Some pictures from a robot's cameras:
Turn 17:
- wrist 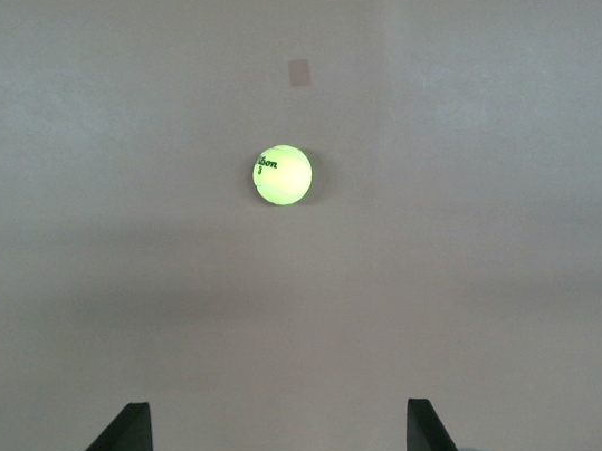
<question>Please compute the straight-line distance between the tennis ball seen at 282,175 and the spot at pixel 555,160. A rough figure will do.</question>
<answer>34 cm</answer>
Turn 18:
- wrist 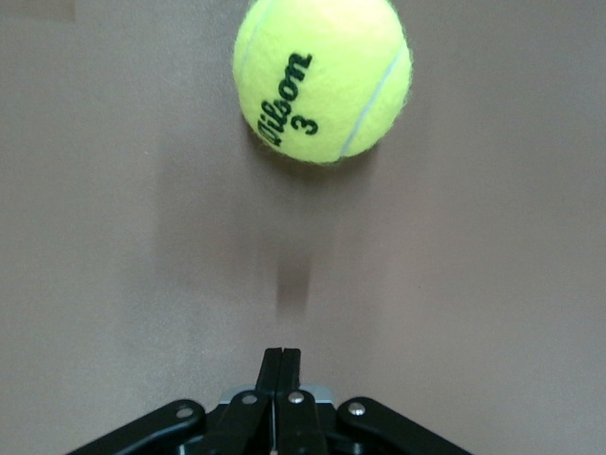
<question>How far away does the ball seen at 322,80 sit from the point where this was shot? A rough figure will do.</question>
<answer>12 cm</answer>
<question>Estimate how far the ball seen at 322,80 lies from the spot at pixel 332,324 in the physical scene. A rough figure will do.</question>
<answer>13 cm</answer>
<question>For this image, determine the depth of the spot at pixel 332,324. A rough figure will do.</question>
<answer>20 cm</answer>
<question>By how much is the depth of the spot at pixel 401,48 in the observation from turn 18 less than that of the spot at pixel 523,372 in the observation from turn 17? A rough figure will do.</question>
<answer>45 cm</answer>
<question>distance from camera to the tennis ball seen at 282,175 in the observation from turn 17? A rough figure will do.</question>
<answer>48 cm</answer>
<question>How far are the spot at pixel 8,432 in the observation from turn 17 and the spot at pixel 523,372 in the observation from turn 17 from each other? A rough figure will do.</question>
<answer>74 cm</answer>
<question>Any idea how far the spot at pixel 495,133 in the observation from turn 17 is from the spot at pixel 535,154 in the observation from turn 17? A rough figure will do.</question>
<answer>6 cm</answer>
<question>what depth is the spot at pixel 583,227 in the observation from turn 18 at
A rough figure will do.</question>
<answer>21 cm</answer>
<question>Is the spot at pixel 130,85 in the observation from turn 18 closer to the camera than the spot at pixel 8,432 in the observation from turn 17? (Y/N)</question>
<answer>Y</answer>
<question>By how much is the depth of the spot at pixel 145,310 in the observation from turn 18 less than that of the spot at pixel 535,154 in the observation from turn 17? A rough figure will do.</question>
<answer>35 cm</answer>
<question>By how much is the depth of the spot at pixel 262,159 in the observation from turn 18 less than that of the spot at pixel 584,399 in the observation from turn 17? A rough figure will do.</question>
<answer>40 cm</answer>
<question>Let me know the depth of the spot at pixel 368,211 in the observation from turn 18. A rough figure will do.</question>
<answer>19 cm</answer>
